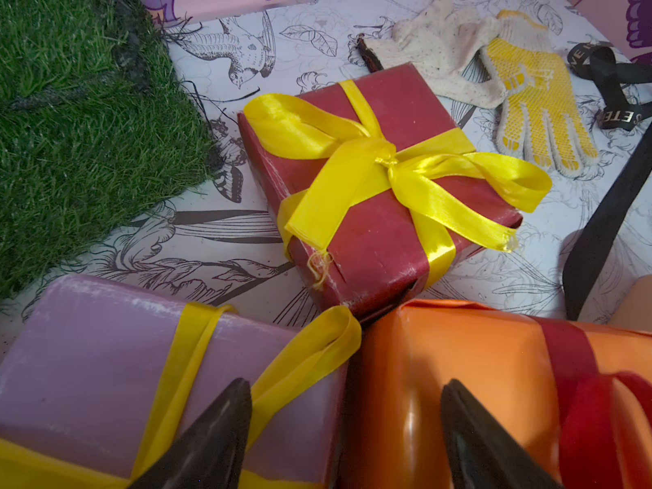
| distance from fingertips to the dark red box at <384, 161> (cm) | 11.2 |
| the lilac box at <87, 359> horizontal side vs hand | left |
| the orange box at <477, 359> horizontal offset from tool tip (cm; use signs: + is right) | +4.8 |
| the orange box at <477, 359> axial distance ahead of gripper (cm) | 0.9 |
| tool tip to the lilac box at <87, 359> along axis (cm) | 1.3 |
